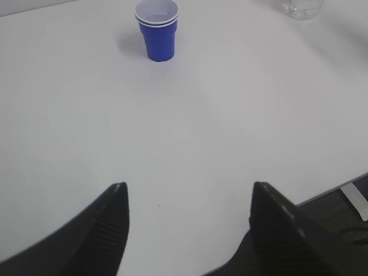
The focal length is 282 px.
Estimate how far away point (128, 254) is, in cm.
32.7
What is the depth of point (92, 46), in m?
0.53
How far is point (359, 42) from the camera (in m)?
0.54
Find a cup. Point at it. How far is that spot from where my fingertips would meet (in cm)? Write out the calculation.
Where the fingertips would meet: pixel (189, 203), depth: about 12.0 cm
Cup: pixel (157, 30), depth: about 44.3 cm
Ahead = object depth - fingertip depth = 44.3 - 12.0 = 32.3 cm
Right of the fingertips: about -4.4 cm
Down from the fingertips: about -18.5 cm
Distance = sqrt(ahead^2 + right^2 + down^2) = sqrt(32.3^2 + (-4.4)^2 + (-18.5)^2) = 37.5 cm
